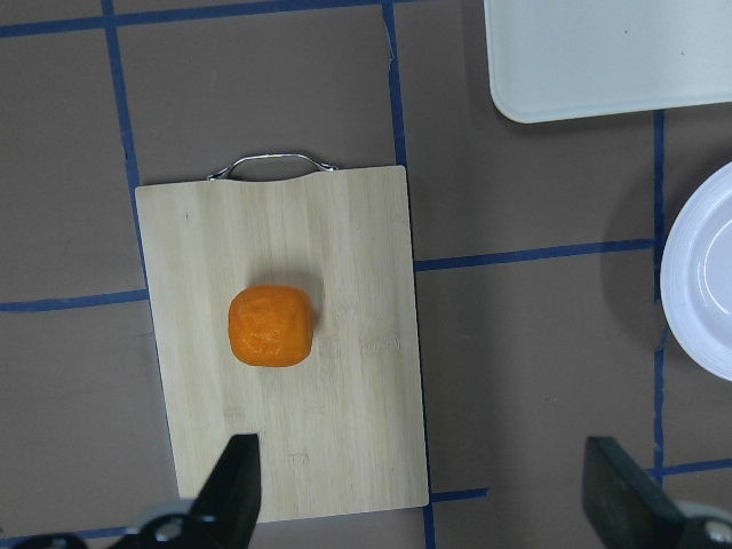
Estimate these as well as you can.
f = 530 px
> Set the gripper width for the orange: how wide is it (mm)? Format: JSON
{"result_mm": 70}
> Would you mind estimating how wide the bamboo cutting board is (mm)? Format: JSON
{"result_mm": 238}
> the bamboo cutting board or the orange nearer to camera
Format: JSON
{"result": "orange"}
